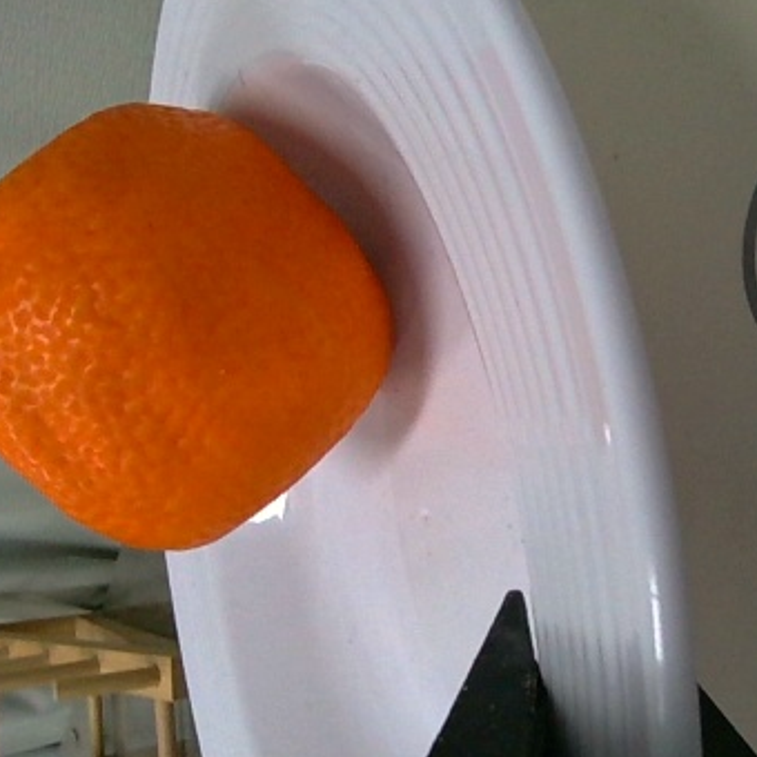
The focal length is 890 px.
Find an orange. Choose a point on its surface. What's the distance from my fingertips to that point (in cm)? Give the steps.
Where the fingertips would meet: pixel (538, 615), depth ≈ 10.0 cm
Orange: pixel (159, 328), depth ≈ 12.3 cm
Forward = object depth − fingertip depth = 12.3 − 10.0 = 2.3 cm
Right of the fingertips ≈ -5.1 cm
Down from the fingertips ≈ -3.5 cm
Total distance = √(forward² + right² + down²) = √(2.3² + (-5.1)² + (-3.5)²) = 6.6 cm
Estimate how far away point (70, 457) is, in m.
0.126
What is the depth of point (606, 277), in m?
0.063
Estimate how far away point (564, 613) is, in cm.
7.7
